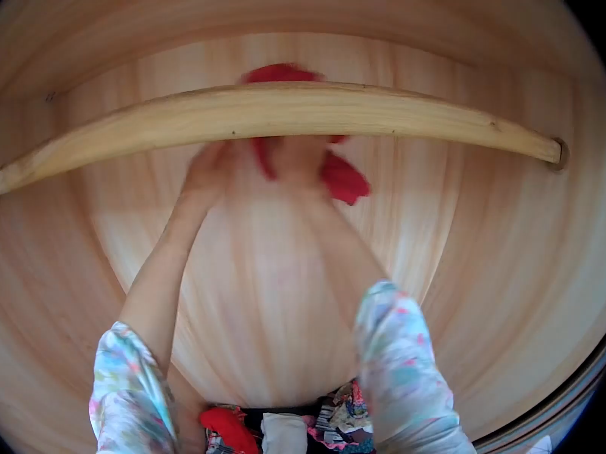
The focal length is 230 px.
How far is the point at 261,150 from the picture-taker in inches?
13.23

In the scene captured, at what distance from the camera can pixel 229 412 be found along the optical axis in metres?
0.814

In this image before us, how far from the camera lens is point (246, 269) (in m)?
0.472

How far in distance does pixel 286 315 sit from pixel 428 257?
0.397 metres

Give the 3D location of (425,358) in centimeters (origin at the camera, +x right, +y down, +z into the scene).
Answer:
(12.5, 13.1, 18.2)

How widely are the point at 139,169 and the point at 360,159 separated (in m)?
0.407

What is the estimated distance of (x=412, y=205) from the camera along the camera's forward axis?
0.465 m

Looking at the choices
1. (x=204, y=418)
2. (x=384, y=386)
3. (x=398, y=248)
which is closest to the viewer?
(x=384, y=386)

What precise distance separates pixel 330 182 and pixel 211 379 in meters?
0.824

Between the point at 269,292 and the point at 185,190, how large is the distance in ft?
1.073

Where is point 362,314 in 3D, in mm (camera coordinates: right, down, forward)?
(65, 94, 234)

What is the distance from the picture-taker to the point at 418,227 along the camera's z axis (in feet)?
1.625

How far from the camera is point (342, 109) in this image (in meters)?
0.122

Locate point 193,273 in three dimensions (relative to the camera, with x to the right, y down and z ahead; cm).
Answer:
(-23.5, 10.2, 45.7)

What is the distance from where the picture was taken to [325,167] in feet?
1.202

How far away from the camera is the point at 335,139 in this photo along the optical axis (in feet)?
1.163

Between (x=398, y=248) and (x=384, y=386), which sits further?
(x=398, y=248)

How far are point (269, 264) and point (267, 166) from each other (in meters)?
0.215

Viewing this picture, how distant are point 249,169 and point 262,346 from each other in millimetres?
519

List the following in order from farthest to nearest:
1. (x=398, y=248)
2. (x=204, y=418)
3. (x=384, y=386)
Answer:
(x=204, y=418) > (x=398, y=248) > (x=384, y=386)

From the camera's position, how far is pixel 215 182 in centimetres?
27.0
